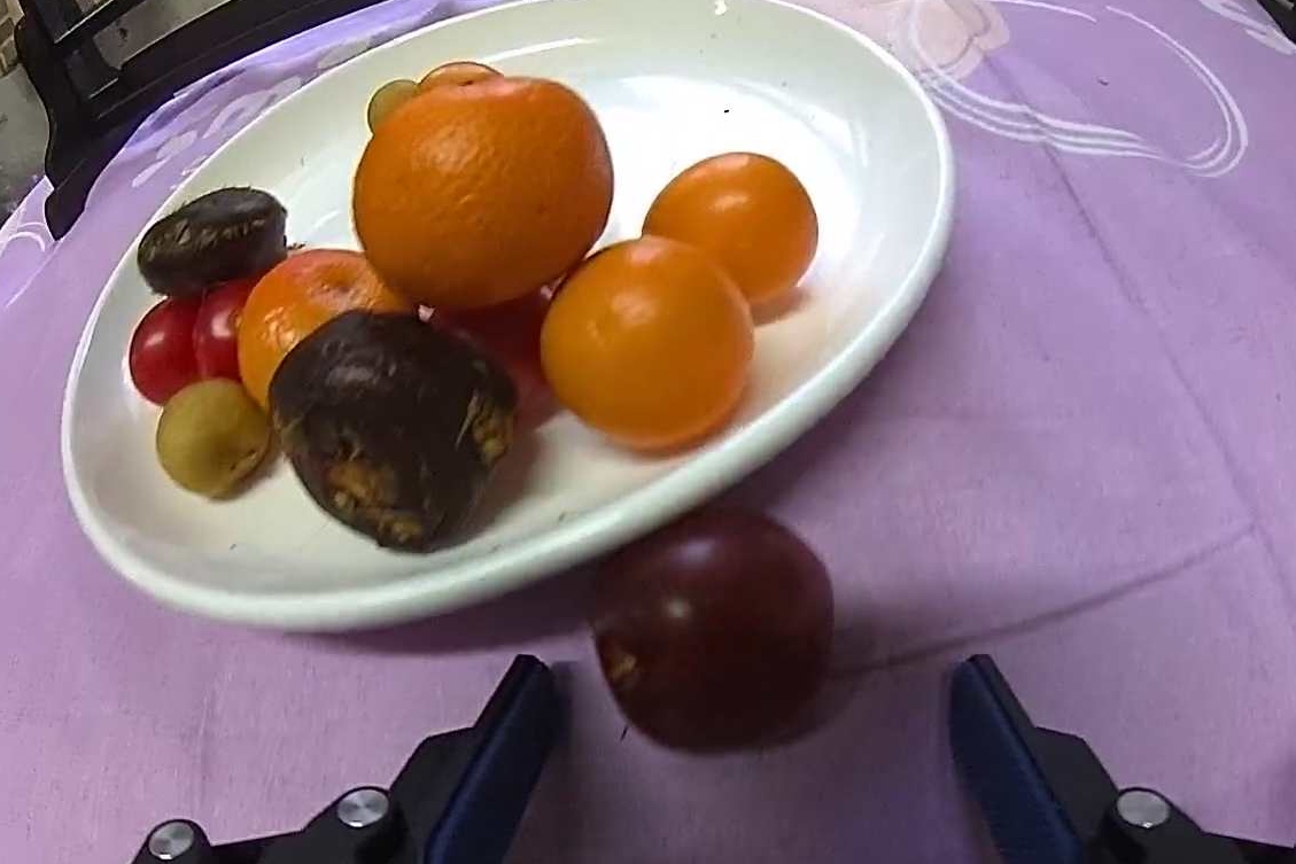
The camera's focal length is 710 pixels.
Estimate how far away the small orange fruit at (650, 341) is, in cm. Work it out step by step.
Physical size: about 3.5 cm
Opposite edges: (558, 289), (742, 393)
Size in the image = sqrt((742 - 558)^2 + (393 - 289)^2) = 211 px
Distance = focal length * physical size / size in the image = 710 * 3.5 / 211 = 11.8 cm
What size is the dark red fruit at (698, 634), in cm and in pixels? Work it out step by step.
Physical size: about 3.6 cm
Opposite edges: (599, 659), (832, 601)
Size in the image = sqrt((832 - 599)^2 + (659 - 601)^2) = 240 px
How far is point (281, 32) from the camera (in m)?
0.27
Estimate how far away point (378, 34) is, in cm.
28.2
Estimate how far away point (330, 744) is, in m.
0.12
